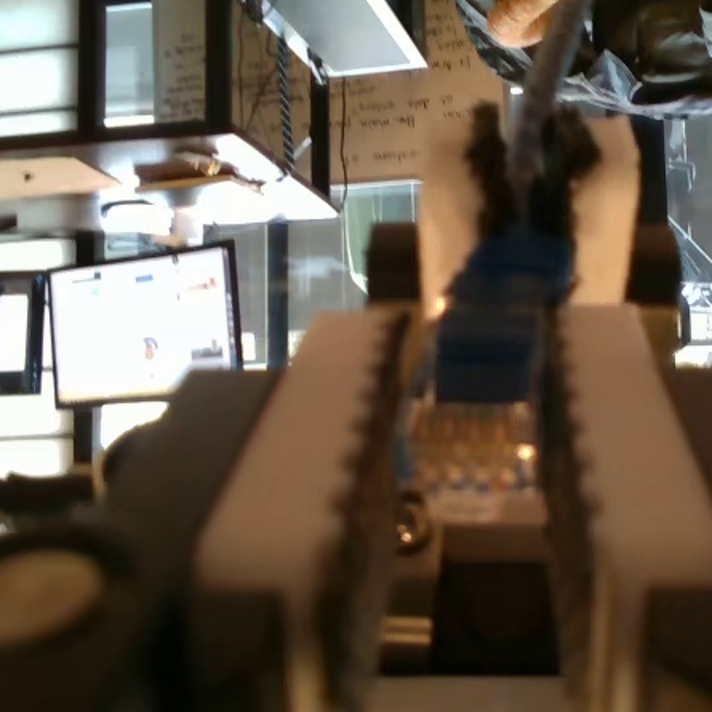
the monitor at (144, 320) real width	1.2 ft.
